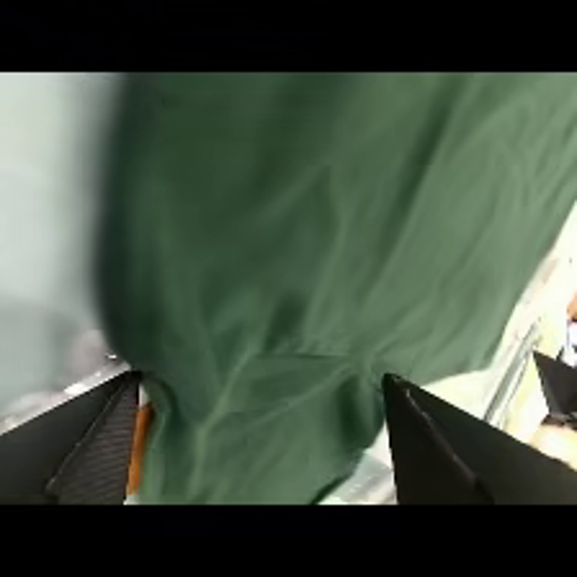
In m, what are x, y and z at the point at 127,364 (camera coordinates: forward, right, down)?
(0.181, -0.041, 0.019)

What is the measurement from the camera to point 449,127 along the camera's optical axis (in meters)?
0.287

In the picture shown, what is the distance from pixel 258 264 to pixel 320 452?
17.6 cm

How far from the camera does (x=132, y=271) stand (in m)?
0.166

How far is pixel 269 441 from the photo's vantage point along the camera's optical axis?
28.9 cm

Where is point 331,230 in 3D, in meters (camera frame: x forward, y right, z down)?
(0.243, 0.024, -0.027)

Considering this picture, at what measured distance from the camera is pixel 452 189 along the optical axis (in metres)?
0.327

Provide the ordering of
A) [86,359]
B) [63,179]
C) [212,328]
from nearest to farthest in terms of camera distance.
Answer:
[63,179] < [86,359] < [212,328]

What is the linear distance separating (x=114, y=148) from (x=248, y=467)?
182 mm

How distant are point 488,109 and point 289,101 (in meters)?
0.170

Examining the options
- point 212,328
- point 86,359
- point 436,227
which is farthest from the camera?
point 436,227

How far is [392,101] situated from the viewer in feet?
0.766

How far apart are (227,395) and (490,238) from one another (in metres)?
0.271

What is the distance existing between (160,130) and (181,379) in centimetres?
8.9

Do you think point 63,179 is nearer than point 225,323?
Yes

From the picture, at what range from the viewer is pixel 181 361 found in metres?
0.203

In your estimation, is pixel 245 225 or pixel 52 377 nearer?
pixel 52 377

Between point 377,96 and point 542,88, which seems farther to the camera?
point 542,88

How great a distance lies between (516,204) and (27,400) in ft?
1.261

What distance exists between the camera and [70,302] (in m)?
0.154

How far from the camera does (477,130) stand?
0.316 metres

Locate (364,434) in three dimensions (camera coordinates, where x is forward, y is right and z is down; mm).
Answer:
(403, 62, 88)

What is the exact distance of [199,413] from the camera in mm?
226
